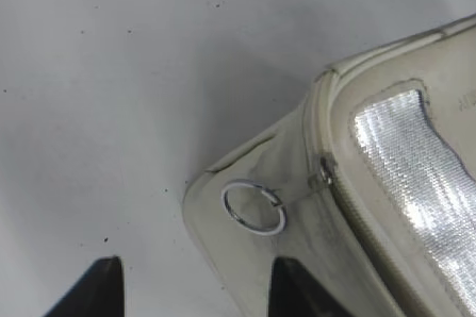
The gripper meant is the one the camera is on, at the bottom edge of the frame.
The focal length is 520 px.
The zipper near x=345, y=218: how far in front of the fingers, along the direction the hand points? 7 cm in the pointing direction.
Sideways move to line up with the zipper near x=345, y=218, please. Maybe 5 cm to the right.
